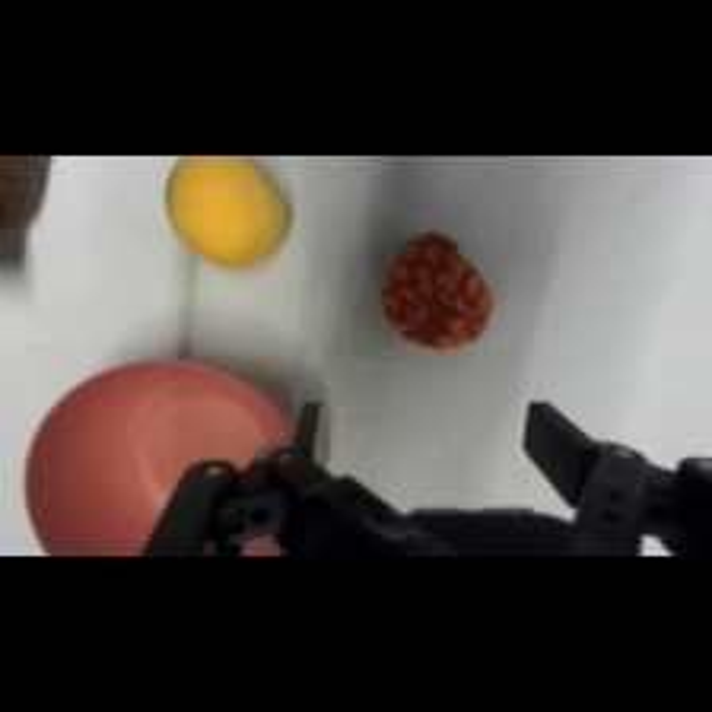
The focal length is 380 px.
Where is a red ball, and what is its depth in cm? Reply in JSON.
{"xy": [437, 294], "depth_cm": 22.2}
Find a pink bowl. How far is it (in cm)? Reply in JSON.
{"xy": [135, 462], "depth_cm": 28.1}
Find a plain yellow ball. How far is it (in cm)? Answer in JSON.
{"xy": [227, 208], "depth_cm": 20.3}
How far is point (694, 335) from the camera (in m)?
0.28
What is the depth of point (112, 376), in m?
0.22
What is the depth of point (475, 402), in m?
0.28
